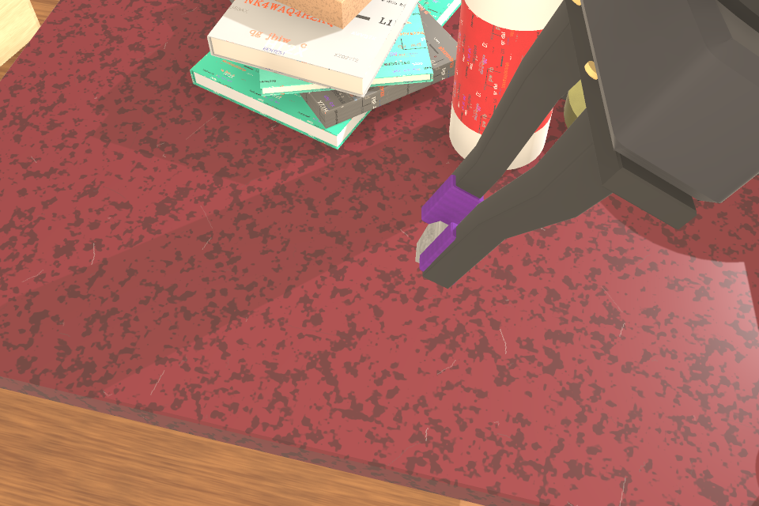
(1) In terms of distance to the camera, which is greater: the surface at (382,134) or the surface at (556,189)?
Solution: The surface at (382,134).
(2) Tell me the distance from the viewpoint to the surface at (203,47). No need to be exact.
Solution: 33 in.
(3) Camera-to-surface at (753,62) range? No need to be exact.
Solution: 6 in.
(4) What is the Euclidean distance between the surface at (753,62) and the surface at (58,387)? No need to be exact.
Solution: 22 in.
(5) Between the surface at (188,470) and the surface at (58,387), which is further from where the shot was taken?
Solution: The surface at (188,470).
